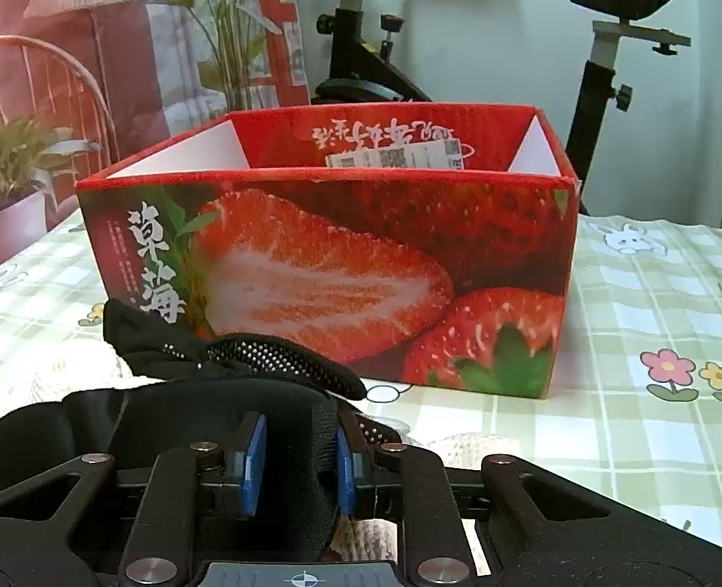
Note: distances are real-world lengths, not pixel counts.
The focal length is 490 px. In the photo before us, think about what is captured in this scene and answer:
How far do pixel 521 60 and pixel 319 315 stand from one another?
1130 millimetres

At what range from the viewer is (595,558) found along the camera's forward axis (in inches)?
2.22

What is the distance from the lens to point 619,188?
1.143 meters

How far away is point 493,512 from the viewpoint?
0.081m

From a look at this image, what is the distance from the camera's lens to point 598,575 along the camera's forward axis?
2.07 inches

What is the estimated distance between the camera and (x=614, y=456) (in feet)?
0.730

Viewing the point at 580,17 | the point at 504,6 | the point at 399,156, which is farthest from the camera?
the point at 504,6

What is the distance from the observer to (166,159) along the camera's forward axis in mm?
372

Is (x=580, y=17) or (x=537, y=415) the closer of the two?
(x=537, y=415)

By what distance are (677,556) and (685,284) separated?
39.4 cm

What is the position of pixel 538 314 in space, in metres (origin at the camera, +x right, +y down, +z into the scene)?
(0.091, 0.010, 0.241)

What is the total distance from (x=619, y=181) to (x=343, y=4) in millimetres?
803

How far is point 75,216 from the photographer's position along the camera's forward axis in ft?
2.067

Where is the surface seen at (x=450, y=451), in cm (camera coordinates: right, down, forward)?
(4.6, 7.9, 23.9)

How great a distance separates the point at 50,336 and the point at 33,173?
0.373 metres

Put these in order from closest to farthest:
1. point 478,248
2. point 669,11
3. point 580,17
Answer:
point 478,248
point 669,11
point 580,17

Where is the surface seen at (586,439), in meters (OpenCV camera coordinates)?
(0.122, 0.075, 0.236)

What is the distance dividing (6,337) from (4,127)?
36.3 cm

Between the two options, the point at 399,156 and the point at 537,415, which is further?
the point at 399,156

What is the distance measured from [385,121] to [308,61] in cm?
84.5

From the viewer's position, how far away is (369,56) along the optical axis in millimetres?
1048

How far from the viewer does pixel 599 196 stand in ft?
3.877
